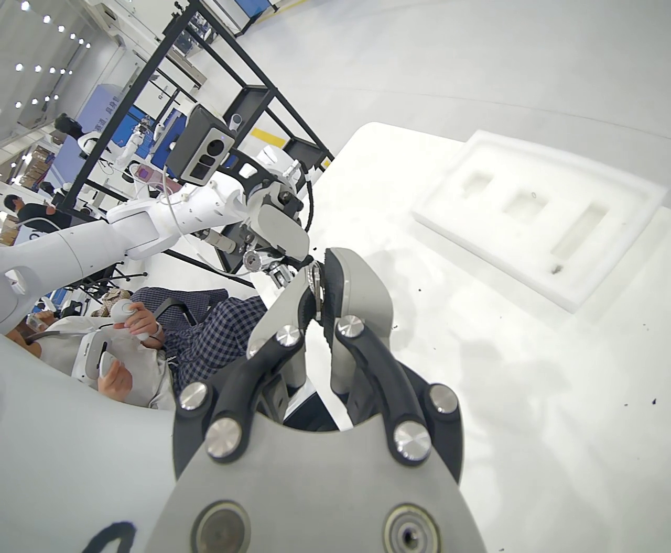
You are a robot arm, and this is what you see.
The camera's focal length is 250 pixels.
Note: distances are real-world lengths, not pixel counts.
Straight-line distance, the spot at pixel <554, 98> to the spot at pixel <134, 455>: 172.2 centimeters.
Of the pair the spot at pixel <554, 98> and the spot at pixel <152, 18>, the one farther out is the spot at pixel <152, 18>.
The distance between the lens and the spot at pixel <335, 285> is 10.7 centimeters.
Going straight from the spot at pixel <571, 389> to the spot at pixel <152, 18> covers 705.8 centimeters.
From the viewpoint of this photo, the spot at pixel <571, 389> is 30.0 centimeters away.
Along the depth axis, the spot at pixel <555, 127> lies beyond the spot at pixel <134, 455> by 65.4 centimeters.
